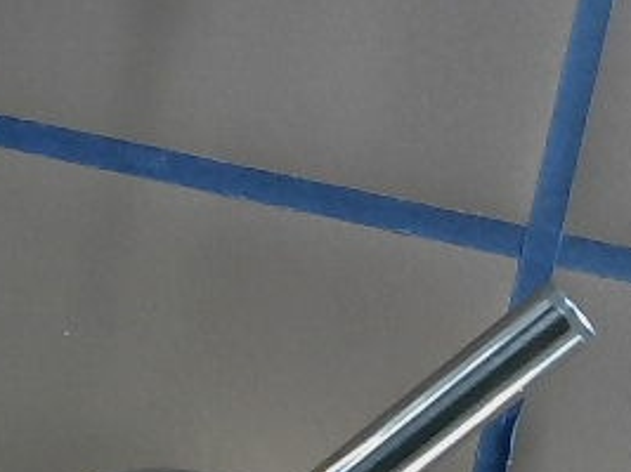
(1) the spot at pixel 428,199 further than 20 cm from cam
Reply YES or NO.
Solution: YES
(2) What's the camera depth reading for the spot at pixel 596,71 (centimetres)? Digits only.
Solution: 33.2
(3) How far does the spot at pixel 10,86 lie from the point of view of this shot (centimetres)? Digits only.
Solution: 34.2
(4) depth from camera for the spot at pixel 511,43
Report lengths in centimetres. Digits only.
Solution: 33.5
